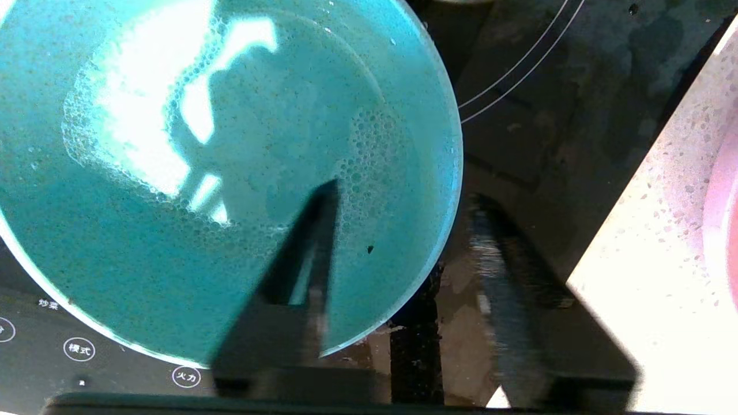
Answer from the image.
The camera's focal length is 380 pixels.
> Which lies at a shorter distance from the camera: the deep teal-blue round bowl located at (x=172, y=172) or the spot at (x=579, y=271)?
The deep teal-blue round bowl located at (x=172, y=172).
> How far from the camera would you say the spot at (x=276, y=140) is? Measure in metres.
Roughly 0.139 metres.
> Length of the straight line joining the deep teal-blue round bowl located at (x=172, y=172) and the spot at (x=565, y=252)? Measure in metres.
Roughly 0.167 metres.
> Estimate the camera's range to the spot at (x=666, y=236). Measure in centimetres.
Roughly 17.3 centimetres.
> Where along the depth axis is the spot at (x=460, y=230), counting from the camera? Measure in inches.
Roughly 6.4 inches.
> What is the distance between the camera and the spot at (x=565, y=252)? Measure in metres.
Roughly 0.170 metres.
